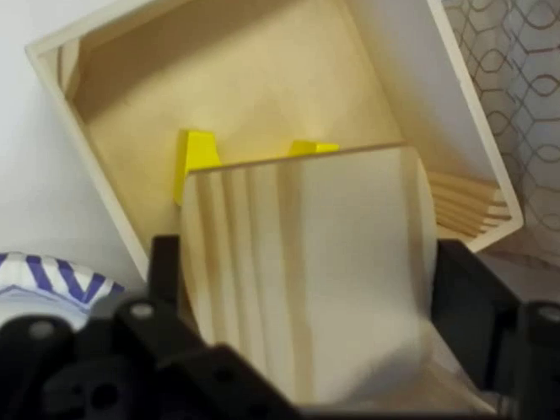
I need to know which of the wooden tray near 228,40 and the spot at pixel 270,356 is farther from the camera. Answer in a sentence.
I think the wooden tray near 228,40.
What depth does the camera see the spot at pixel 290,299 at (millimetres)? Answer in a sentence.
That's 160 mm.
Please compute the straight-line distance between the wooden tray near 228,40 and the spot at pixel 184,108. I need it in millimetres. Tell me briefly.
~33 mm
